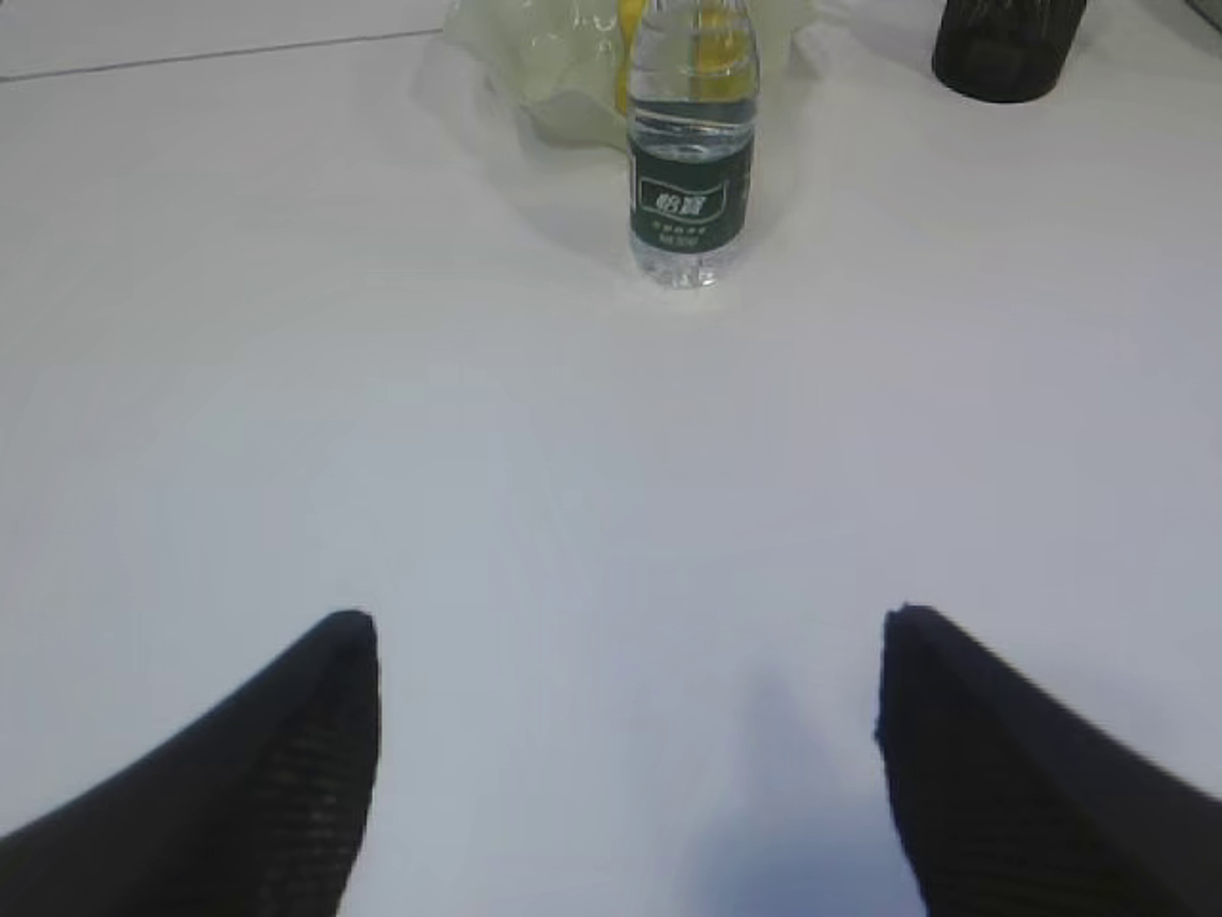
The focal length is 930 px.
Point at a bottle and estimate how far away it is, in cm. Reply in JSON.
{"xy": [694, 81], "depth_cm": 40.3}
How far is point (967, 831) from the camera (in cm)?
9.5
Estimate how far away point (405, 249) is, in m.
0.516
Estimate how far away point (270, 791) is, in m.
0.088
